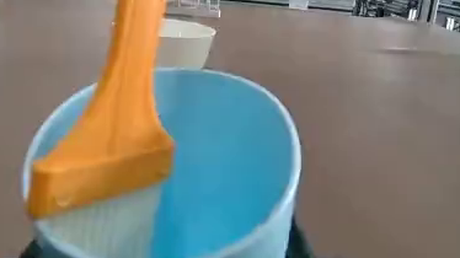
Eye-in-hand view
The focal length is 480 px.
- How should I move — left/right, up/down — so the gripper aims at the brush at pixel (129, 60) (centimeters)? Return JSON. Use signs: + is right and up.
- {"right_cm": -0.6, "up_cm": 6.0}
- Looking at this photo, what's the depth of the blue cup at pixel (177, 227) (centimeters)? Return JSON.
- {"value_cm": 15.8}
- Looking at this photo, what's the depth of the brush at pixel (129, 60) (centimeters)? Return JSON.
- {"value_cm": 10.0}
